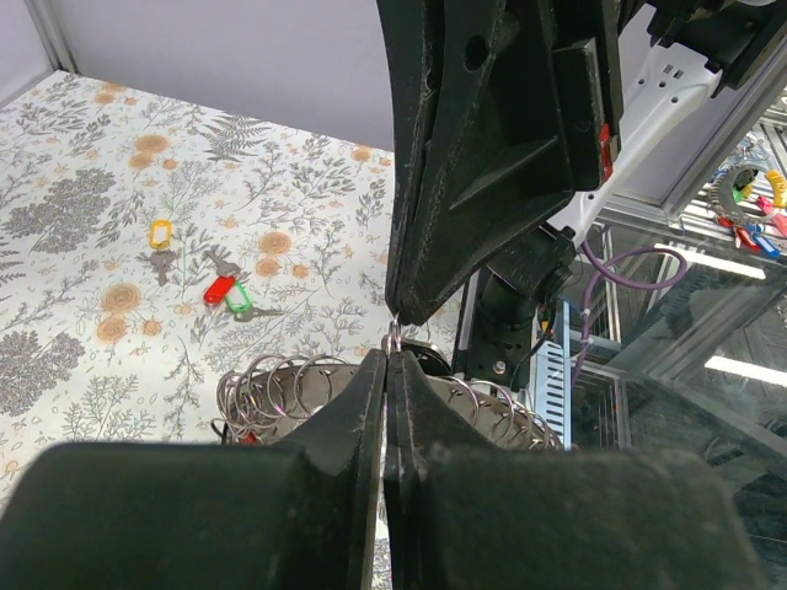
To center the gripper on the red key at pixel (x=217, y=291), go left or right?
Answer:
Left
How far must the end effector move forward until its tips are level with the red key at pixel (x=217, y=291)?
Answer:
26.9 cm
